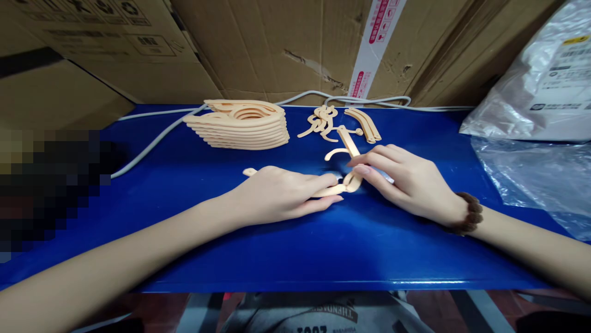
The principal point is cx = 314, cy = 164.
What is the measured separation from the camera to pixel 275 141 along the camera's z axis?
0.819 feet

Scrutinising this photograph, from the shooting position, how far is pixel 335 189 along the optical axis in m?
0.178

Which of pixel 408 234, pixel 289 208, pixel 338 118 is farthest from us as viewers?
pixel 338 118

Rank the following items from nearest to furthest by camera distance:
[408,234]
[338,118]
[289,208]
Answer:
[289,208], [408,234], [338,118]

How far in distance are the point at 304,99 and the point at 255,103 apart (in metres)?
0.153

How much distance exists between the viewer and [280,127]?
0.726 feet

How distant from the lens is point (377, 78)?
11.94 inches

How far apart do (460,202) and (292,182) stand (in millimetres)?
177

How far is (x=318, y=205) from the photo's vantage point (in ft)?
0.542

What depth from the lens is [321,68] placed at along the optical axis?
0.941ft

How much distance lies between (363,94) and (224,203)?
0.377 m

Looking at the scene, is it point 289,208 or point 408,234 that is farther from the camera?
point 408,234

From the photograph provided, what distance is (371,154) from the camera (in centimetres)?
16.2

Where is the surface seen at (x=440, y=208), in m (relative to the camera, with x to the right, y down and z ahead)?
(0.129, 0.059, 0.152)

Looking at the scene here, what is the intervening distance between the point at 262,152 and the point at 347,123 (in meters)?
0.190

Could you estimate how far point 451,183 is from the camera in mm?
235

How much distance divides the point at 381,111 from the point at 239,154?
0.364 metres

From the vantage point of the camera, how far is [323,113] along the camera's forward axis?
0.317m

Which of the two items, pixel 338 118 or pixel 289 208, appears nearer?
pixel 289 208

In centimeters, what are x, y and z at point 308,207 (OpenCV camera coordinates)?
(-0.6, 6.2, 16.1)

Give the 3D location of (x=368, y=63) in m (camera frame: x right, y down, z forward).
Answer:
(0.101, -0.249, 0.280)

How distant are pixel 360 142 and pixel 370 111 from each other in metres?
0.177
